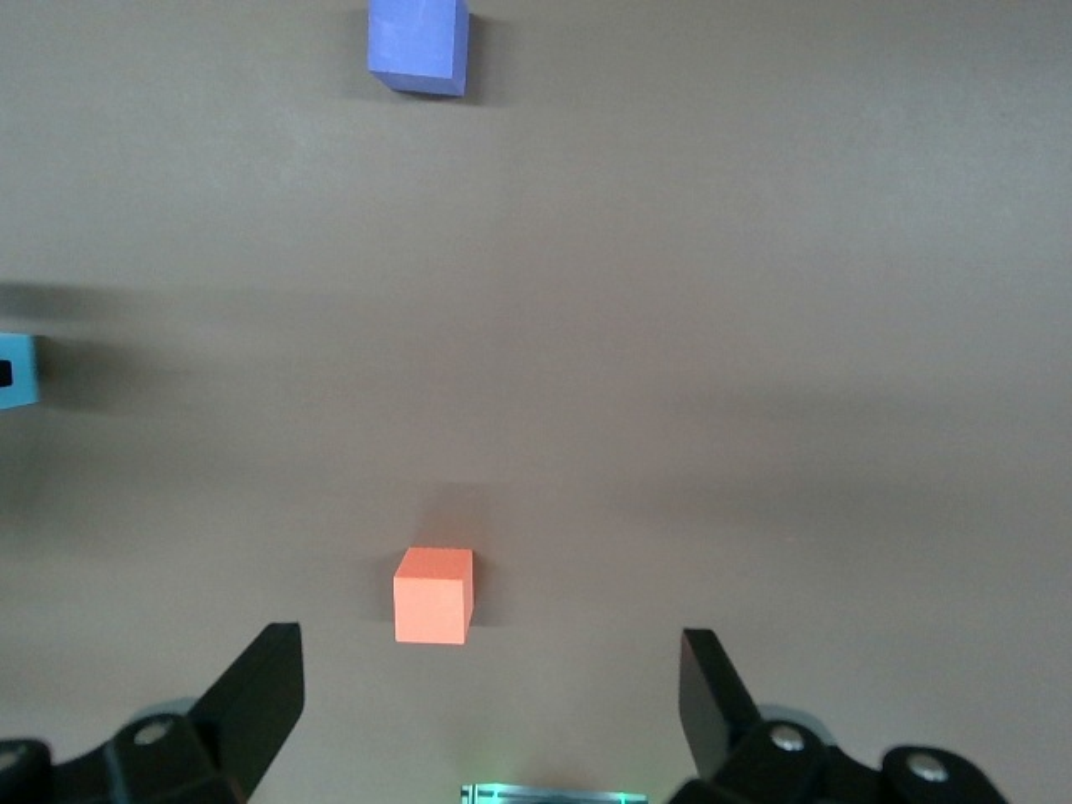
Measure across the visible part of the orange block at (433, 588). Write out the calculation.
Real size ≈ 8.3 cm
Edge pixels: (433, 548), (433, 644)
Size in the image = 644 - 548 = 96 px
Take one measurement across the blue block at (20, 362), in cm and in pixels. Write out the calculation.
Real size ≈ 6.3 cm
Edge pixels: (20, 334), (20, 406)
Size in the image = 406 - 334 = 72 px
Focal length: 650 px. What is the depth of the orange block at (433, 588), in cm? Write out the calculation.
Distance from the camera = focal length · real size / size in the image = 650 · 8.3 / 96 = 56.2 cm
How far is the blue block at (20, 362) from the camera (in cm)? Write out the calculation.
Distance from the camera = focal length · real size / size in the image = 650 · 6.3 / 72 = 56.9 cm
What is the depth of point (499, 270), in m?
0.538
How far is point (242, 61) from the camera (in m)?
0.501
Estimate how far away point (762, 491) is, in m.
0.583
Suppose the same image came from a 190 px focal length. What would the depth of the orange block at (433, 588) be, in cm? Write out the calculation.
Distance from the camera = focal length · real size / size in the image = 190 · 8.3 / 96 = 16.4 cm
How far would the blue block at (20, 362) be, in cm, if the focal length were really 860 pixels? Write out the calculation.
Distance from the camera = focal length · real size / size in the image = 860 · 6.3 / 72 = 75.2 cm
